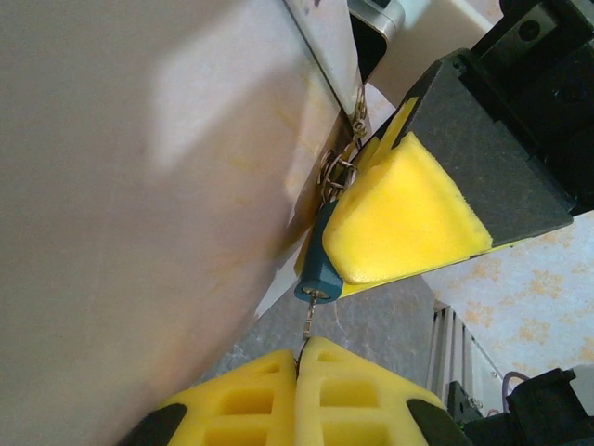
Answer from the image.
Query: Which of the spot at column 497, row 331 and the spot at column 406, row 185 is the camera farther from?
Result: The spot at column 497, row 331.
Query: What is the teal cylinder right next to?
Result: A yellow gripper finger
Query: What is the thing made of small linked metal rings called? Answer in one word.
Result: Chain
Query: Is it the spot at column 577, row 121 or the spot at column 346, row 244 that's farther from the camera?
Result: The spot at column 577, row 121.
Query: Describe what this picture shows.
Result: Two robot grippers with yellow fingers are close to a small teal cylinder with metal chain at its ends, beside a large pale surface.
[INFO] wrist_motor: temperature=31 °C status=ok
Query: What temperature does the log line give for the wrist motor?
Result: The log gives the wrist motor temperature as 31 °C.
